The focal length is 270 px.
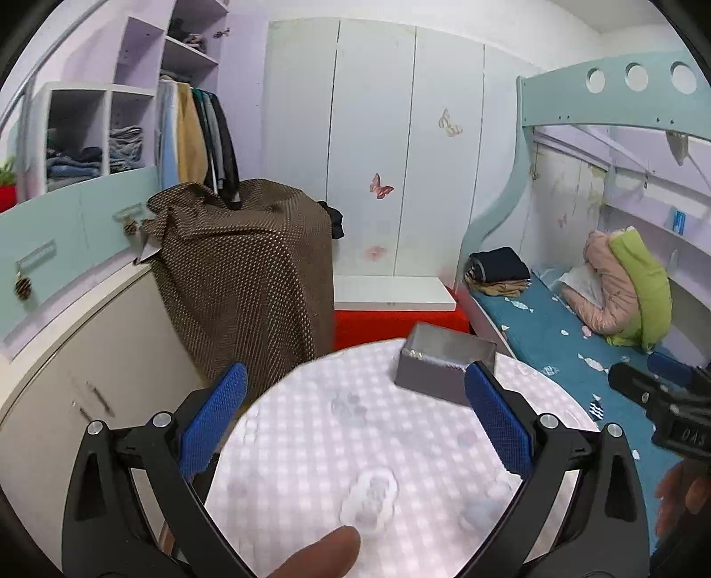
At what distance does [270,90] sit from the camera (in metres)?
1.073

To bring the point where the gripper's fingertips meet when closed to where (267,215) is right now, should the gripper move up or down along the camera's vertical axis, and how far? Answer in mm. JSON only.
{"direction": "up", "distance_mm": 255}

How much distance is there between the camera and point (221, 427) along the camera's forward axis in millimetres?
81

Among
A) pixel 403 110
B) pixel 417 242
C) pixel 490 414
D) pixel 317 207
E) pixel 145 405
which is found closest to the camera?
pixel 490 414

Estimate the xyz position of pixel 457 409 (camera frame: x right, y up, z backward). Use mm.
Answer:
(152, -185, -359)

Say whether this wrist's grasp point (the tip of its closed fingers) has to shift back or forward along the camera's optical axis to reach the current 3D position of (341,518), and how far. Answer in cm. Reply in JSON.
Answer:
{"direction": "forward", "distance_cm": 8.3}

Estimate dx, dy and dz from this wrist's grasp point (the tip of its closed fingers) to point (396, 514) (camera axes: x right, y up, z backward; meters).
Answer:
(0.045, -0.214, -0.088)

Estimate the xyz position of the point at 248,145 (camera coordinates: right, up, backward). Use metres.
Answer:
(-0.534, 0.695, -1.148)

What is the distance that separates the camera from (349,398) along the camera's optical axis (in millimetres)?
382

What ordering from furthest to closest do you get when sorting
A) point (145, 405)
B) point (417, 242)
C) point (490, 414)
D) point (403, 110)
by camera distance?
point (417, 242), point (403, 110), point (145, 405), point (490, 414)

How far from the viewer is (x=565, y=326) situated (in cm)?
102.1

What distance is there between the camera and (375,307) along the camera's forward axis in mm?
1277

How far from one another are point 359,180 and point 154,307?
42.93 inches

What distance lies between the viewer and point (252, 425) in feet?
1.053

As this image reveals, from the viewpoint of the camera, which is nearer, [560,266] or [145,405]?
[145,405]

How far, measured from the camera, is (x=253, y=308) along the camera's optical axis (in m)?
0.731

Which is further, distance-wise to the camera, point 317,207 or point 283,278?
point 317,207

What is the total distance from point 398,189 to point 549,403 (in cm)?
122.3

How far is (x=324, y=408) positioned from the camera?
362mm

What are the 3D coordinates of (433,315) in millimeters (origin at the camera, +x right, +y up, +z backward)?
(369, -138, -1269)

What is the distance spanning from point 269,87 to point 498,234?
1.502 m

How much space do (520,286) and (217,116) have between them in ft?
5.613

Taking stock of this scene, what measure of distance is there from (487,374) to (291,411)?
32.7cm

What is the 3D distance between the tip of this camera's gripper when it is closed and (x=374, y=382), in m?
0.308

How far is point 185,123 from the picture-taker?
2.384 feet

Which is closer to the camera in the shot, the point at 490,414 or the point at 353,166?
the point at 490,414

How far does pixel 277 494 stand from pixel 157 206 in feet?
2.839
